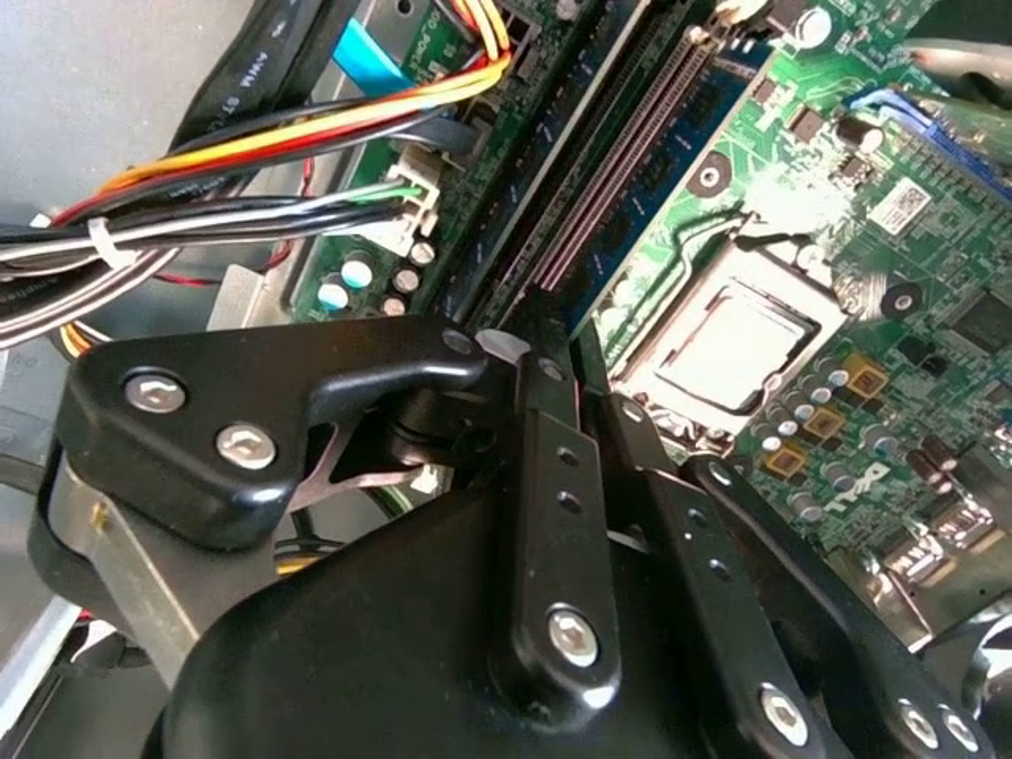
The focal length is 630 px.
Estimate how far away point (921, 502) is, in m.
0.23
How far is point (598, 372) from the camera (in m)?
0.15
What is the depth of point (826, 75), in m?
0.15
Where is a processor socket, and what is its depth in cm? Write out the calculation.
Position in the image: (753, 320)
Edges: (668, 411), (798, 270)
Span in pixels = sqrt((798 - 668)^2 + (411 - 270)^2) = 192 px
Real span: about 5.6 cm
Depth = focal length * real span / span in pixels = 630 * 5.6 / 192 = 18.4 cm
